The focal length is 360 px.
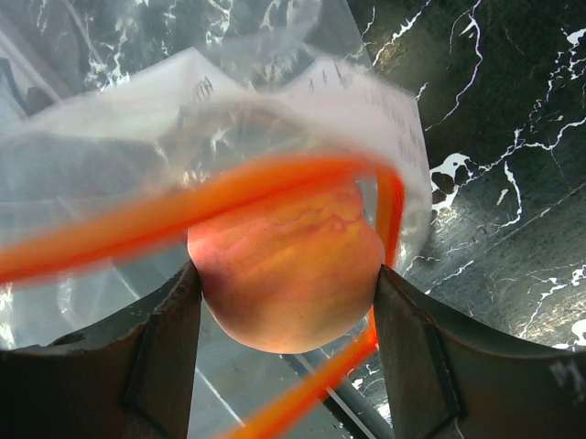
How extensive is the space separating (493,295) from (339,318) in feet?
0.545

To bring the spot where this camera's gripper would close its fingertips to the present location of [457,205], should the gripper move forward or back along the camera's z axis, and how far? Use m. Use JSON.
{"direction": "forward", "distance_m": 0.086}

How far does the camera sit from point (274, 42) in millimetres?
259

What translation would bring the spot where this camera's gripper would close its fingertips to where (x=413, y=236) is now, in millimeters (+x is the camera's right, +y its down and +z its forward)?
(85, -10, 107)

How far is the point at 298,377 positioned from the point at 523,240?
0.235 m

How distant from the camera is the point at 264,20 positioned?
0.261 meters

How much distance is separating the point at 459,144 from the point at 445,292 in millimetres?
104

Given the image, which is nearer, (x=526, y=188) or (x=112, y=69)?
(x=526, y=188)

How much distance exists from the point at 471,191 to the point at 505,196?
2.0 cm

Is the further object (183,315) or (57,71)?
(57,71)

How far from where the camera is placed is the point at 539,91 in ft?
0.646

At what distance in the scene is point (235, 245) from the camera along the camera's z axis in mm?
121

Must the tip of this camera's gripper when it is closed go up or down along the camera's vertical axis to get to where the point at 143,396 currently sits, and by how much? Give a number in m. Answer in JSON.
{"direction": "down", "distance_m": 0.018}

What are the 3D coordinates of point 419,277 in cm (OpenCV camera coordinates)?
(9.0, 4.0, 26.2)

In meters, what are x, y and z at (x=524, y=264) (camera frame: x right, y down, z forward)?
(0.145, 0.026, 0.226)

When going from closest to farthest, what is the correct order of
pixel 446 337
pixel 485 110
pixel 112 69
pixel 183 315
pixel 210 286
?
pixel 446 337, pixel 183 315, pixel 210 286, pixel 485 110, pixel 112 69

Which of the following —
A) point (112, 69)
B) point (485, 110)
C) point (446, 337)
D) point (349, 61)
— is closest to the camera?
point (446, 337)

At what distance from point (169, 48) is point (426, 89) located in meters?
0.221

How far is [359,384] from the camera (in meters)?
0.319

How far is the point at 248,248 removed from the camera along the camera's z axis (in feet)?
0.394

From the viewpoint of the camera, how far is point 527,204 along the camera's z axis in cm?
21.5

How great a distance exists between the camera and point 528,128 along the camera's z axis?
0.670 feet

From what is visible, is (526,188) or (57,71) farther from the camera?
(57,71)

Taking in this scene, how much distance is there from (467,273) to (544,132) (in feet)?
0.327

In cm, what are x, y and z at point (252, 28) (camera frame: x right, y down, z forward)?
(-3.3, -14.6, 26.8)

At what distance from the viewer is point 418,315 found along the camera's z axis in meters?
0.089

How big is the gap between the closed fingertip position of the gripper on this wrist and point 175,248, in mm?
262
